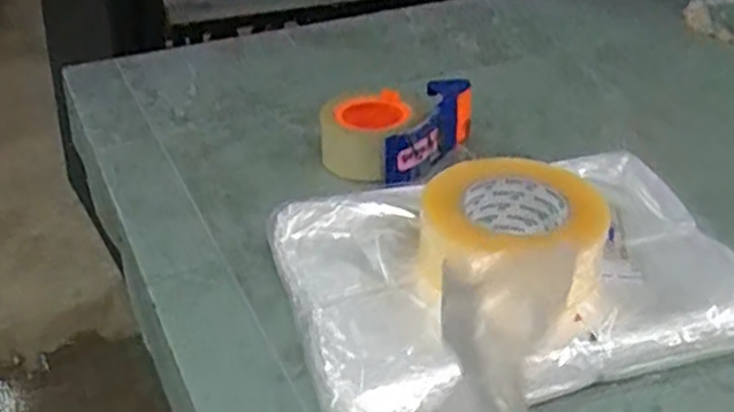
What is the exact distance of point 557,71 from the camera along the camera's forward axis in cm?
95.9

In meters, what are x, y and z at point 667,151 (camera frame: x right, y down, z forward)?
(0.320, -0.058, 0.818)

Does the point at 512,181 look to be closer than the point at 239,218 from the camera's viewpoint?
Yes

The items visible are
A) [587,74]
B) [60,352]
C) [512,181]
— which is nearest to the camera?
[512,181]

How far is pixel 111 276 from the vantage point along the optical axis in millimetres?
2037

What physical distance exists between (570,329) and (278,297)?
0.732 ft

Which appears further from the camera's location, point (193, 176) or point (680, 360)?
point (193, 176)

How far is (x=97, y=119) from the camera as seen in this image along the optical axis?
0.942m

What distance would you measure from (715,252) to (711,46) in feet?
2.003

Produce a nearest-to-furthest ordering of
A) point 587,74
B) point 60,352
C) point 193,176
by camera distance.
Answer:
point 193,176 → point 587,74 → point 60,352

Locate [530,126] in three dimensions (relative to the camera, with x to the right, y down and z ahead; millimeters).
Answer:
(185, -90, 869)

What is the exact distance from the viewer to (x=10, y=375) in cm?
178.5

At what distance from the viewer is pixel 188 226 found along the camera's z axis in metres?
0.710

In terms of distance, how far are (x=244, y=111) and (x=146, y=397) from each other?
1019mm

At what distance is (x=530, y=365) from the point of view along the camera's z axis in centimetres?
50.5

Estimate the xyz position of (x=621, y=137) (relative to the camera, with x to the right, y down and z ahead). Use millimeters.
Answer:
(277, -74, 836)

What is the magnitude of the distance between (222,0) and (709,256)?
1.502 meters

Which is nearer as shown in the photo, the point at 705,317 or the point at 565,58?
the point at 705,317

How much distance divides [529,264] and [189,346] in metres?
0.262

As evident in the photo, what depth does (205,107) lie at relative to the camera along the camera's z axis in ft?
3.086

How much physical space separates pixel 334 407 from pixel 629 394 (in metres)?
0.200

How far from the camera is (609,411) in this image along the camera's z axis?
0.506m

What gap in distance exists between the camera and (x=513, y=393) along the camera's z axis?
49.7 centimetres
